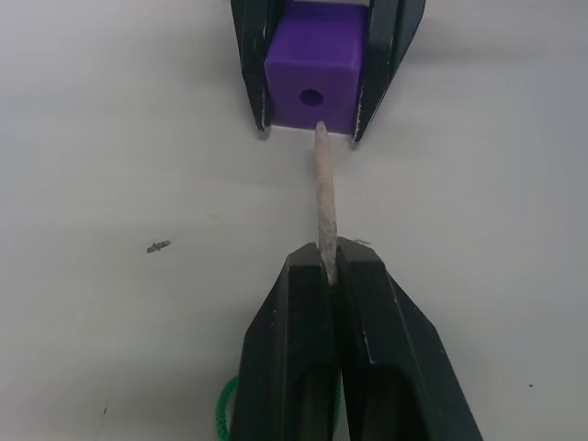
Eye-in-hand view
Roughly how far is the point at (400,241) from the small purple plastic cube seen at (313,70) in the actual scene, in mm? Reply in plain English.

In the real scene, the point at (400,241) and the small purple plastic cube seen at (313,70) are separated by 57 millimetres, point to point.

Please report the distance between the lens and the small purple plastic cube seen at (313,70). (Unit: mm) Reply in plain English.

From where the picture was taken, the small purple plastic cube seen at (313,70) is about 109 millimetres away.

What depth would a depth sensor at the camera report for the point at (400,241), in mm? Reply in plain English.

The camera depth at the point at (400,241) is 105 millimetres.

